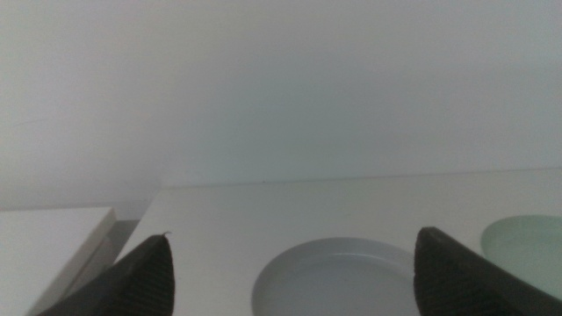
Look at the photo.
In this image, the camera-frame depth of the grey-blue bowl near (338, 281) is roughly 42cm.
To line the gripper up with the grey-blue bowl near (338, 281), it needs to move 6cm to the right.
